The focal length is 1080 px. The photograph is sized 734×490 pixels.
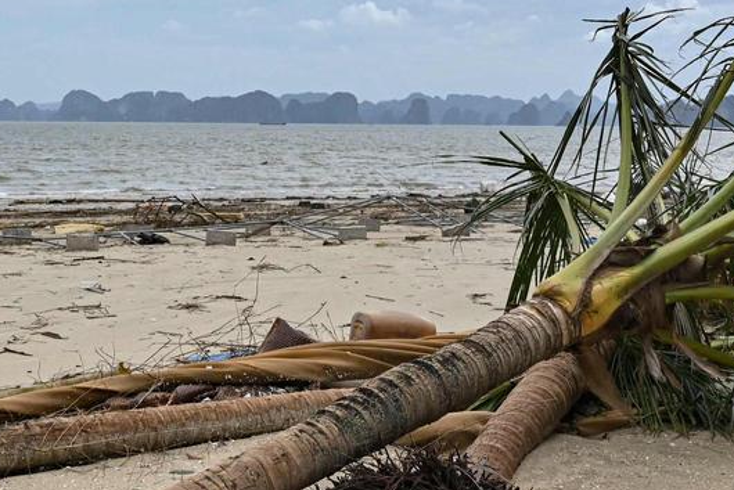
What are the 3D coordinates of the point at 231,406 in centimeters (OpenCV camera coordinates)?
(-53, 63, 422)

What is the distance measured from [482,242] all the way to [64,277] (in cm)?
648

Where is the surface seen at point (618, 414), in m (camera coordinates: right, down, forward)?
(0.92, 0.62, 4.09)

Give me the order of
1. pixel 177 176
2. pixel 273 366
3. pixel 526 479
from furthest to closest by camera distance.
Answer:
pixel 177 176 > pixel 273 366 > pixel 526 479

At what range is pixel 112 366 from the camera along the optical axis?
583cm

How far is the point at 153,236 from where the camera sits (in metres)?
13.7

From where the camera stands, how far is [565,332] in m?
3.74

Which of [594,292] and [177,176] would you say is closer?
[594,292]

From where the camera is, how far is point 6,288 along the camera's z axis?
917 cm

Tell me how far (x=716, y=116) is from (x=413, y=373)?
2116 mm

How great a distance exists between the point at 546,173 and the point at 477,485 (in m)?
2.06

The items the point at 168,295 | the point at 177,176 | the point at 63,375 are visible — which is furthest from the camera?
the point at 177,176

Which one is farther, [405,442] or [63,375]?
[63,375]

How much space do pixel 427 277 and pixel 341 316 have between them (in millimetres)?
2595

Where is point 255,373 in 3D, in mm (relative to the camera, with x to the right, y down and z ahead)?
(-478, 545, 4608)

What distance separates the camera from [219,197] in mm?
25785

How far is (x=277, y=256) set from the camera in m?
11.9

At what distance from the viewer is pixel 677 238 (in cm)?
411

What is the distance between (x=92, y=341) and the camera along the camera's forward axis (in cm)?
673

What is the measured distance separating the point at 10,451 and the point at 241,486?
1332 mm

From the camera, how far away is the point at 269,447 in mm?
2960

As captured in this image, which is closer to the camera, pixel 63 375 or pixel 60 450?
pixel 60 450

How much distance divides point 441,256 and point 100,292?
184 inches
